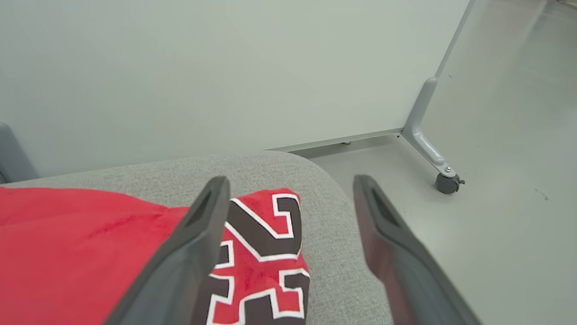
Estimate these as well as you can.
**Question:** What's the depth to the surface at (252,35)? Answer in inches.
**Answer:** 21.4 in

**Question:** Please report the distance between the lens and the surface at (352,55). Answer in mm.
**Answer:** 652 mm

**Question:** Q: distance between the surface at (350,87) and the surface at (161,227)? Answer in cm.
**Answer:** 60.9 cm

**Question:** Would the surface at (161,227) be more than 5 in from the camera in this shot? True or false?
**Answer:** true

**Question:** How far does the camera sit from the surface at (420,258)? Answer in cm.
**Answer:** 7.6 cm

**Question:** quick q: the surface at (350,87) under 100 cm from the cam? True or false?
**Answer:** true

